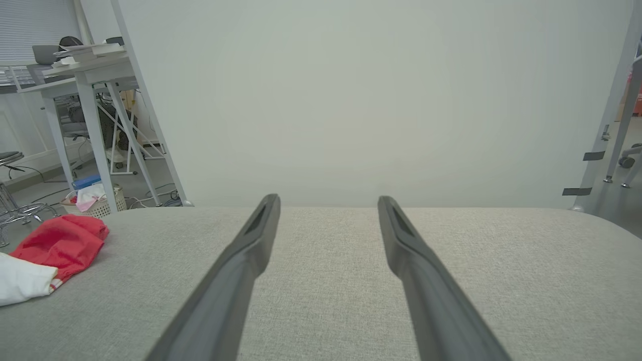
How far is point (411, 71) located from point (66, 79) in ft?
5.50

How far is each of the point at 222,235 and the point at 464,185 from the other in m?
0.60

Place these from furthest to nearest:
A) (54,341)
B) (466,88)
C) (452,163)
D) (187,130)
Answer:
(187,130)
(452,163)
(466,88)
(54,341)

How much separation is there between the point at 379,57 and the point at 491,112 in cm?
29.3

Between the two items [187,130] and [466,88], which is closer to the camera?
[466,88]

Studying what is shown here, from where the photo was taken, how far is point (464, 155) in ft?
2.03

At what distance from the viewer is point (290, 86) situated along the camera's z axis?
0.64 m

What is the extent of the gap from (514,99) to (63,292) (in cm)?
90.7

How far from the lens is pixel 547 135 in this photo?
1.836ft

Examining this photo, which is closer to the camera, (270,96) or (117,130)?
(270,96)

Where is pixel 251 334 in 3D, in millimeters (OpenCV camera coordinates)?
(-70, 159, 250)

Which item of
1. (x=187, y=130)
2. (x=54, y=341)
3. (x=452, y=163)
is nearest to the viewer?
(x=54, y=341)

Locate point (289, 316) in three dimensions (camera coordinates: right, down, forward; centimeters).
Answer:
(-3.2, 14.7, 26.4)

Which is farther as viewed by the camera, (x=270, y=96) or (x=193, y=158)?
(x=193, y=158)

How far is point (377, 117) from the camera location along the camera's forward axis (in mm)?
625

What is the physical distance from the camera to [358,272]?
1.026ft

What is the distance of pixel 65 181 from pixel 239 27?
2755 millimetres

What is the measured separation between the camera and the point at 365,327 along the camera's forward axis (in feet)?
0.80

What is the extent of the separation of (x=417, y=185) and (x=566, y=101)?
0.37 meters

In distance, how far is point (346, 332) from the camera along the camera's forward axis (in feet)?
0.80

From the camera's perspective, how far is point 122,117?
4.345 feet

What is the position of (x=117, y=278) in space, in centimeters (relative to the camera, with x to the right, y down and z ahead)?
(-29.6, 14.4, 35.0)

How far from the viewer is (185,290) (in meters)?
0.31
